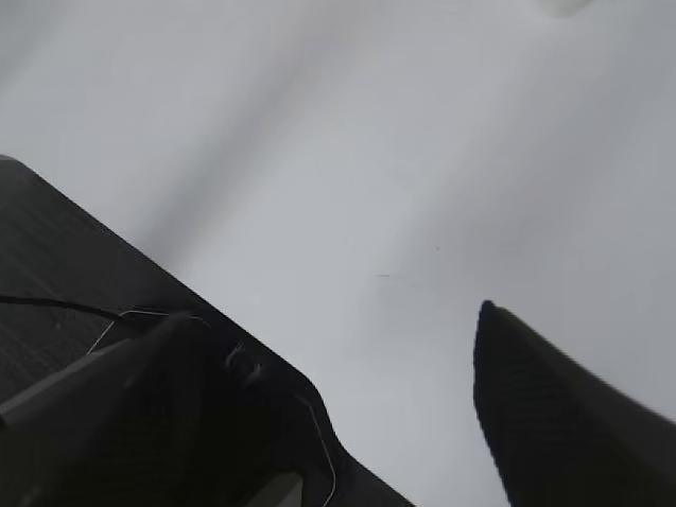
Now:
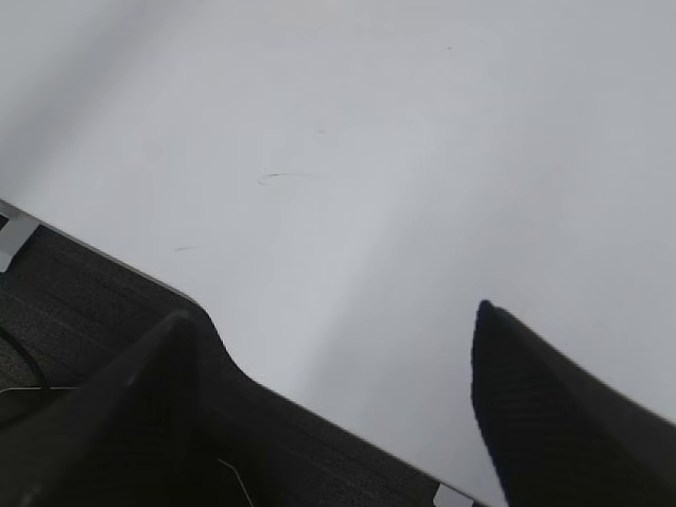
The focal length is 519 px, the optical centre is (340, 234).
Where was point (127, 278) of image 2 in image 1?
hidden
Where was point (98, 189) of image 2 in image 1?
[239, 273]
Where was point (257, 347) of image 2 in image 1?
[353, 432]
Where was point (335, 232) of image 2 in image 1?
[427, 343]
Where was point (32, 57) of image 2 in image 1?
[188, 136]
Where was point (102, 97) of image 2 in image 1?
[245, 184]
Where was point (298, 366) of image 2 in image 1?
[383, 454]
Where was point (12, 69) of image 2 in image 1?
[172, 146]
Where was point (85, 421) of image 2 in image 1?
on the gripper
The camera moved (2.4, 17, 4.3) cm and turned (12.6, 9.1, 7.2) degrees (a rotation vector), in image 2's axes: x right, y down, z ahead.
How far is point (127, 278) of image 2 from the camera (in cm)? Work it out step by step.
Match in image 1: hidden, so can't triangulate
Depth: about 114.5 cm
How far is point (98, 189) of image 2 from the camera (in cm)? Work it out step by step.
Match in image 1: (239, 273)
Lens distortion: small
Without the rotation = (239, 273) rotated by (-12.6, -9.1, -7.2) degrees = (157, 416)
Shift in y = 416 - 189 = 227 px
Pixels from centre = 416 - 234 = 182 px
Depth = (focal length * move down - pixels from centre * move ahead) / shift = (519 * 17 - 182 * 4.3) / 227 = (8823 - 782.6) / 227 = 8040.4 / 227 = 35.4 cm
